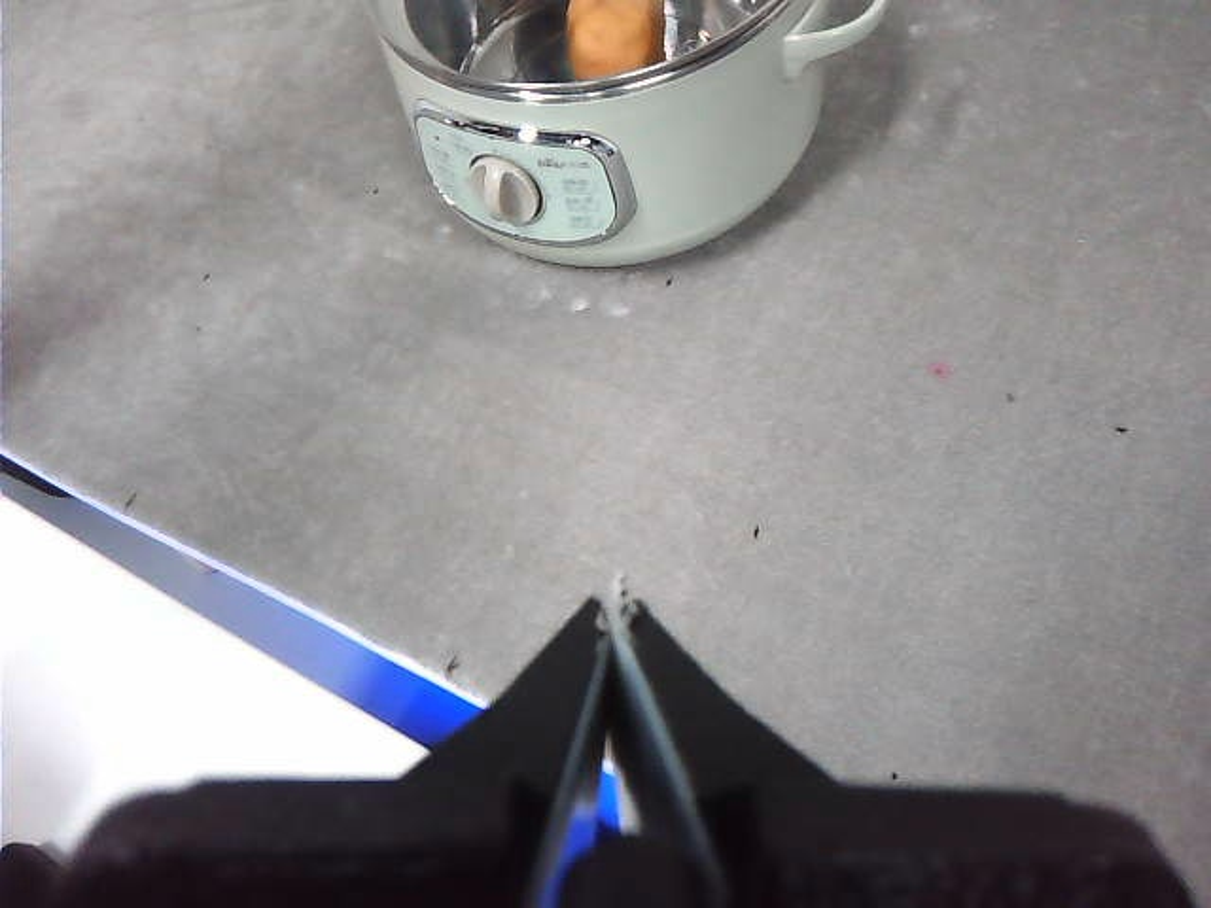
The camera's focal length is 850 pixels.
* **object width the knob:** 4.0cm.
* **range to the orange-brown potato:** 47.4cm.
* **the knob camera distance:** 42.9cm.
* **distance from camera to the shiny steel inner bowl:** 53.2cm.
